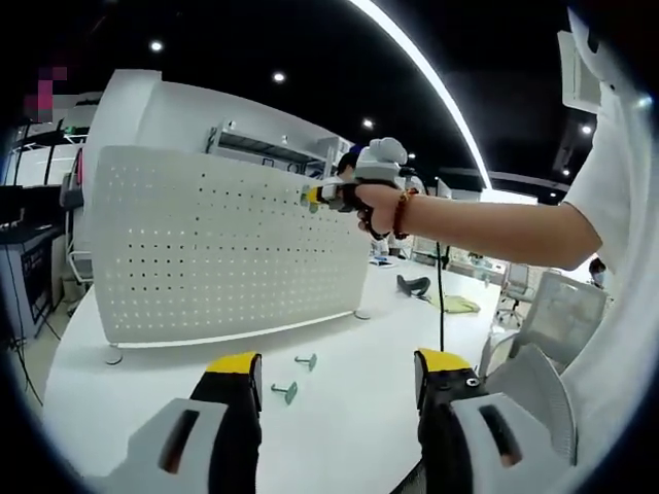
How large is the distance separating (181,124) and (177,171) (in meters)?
2.608

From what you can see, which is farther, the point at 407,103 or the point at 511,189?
the point at 511,189

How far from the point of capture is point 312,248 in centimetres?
52.3

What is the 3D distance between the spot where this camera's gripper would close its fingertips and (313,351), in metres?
0.365

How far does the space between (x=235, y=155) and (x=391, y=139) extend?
108.05 inches

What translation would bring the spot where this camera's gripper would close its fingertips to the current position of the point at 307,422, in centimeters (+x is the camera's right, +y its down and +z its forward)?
(-3.7, 19.9, 12.1)

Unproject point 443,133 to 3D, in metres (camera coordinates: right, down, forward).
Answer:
(1.981, -2.166, 3.177)

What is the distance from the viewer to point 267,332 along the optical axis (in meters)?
0.479

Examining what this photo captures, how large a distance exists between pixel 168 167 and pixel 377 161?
0.347 metres

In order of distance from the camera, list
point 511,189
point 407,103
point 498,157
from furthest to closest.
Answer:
point 511,189
point 498,157
point 407,103

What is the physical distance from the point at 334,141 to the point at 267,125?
39.86 inches

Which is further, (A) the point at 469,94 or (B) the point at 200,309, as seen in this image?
(A) the point at 469,94

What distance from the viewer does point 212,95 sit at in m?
1.936

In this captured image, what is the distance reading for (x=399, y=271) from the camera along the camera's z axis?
4.935 ft

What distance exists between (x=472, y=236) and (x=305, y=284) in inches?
15.93

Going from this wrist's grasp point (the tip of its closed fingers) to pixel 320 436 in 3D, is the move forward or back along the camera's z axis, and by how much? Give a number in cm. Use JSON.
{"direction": "forward", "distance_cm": 9.7}

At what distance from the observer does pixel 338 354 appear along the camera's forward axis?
447mm

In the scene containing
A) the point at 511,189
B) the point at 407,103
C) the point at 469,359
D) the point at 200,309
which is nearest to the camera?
the point at 200,309

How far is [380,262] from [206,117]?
2673 mm

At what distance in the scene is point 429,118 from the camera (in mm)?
2833

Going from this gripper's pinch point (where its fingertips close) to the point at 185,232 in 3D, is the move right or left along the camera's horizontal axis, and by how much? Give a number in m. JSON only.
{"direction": "left", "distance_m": 0.259}

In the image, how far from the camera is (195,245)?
0.334m

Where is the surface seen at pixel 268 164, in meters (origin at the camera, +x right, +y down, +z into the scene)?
(-0.938, -1.246, 2.808)

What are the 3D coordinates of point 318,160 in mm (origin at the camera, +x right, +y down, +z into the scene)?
(-216, -1258, 2785)

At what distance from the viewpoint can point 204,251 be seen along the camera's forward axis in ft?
1.146

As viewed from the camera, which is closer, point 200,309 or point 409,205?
point 409,205

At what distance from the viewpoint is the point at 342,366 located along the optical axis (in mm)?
402
